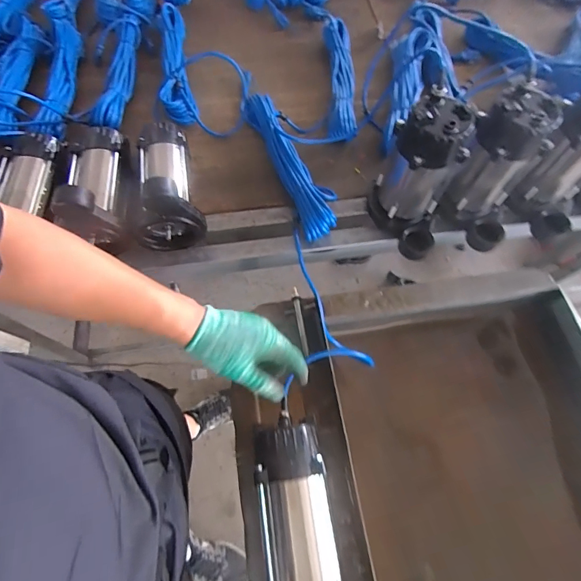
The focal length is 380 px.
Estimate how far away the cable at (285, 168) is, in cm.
75.3
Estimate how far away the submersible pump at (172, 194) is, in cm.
67.4
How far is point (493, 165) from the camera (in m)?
0.55
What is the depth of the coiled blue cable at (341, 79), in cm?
83.5
